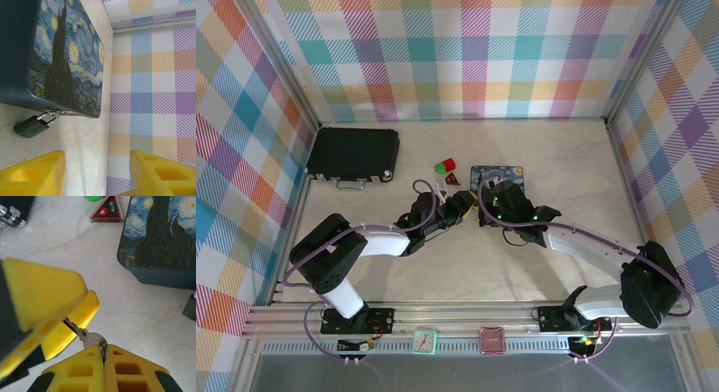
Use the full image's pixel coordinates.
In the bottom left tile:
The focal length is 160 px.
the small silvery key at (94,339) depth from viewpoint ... 9.4 cm.
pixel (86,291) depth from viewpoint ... 8.6 cm.
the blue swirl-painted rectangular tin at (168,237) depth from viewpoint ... 14.1 cm.
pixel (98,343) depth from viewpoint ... 9.2 cm.
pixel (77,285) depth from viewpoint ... 8.4 cm.
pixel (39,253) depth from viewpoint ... 33.2 cm.
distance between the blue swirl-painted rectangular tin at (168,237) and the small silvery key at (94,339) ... 11.1 cm.
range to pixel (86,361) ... 7.2 cm.
